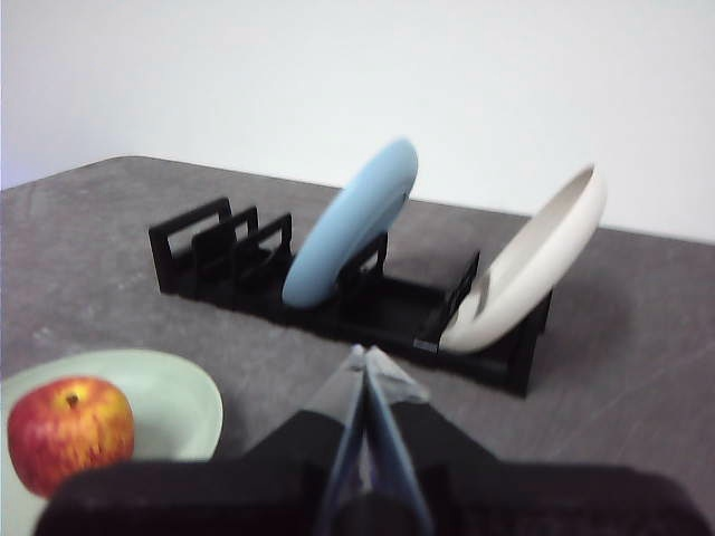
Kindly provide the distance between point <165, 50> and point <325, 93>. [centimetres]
Looks like 31.7 centimetres.
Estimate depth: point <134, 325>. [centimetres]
It's roughly 50.6 centimetres from the lens.
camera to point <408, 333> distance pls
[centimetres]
Depth: 49.2 centimetres.
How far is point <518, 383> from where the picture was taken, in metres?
0.418 metres, roughly.
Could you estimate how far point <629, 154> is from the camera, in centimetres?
69.7 centimetres from the camera.
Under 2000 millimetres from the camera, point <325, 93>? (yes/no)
Yes
